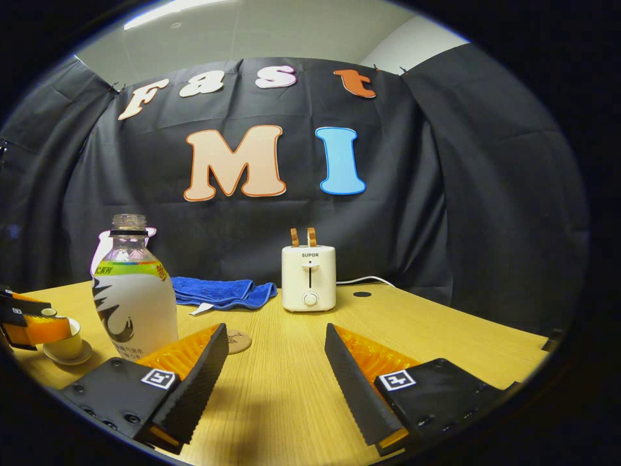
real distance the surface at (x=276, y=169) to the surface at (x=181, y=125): 51 centimeters
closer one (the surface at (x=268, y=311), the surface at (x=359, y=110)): The surface at (x=268, y=311)
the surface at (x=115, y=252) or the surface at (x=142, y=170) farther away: The surface at (x=142, y=170)
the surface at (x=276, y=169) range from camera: 71 centimeters
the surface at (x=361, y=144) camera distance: 75 centimeters
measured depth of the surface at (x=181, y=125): 65 centimeters
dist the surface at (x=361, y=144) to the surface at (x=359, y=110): 20 centimeters
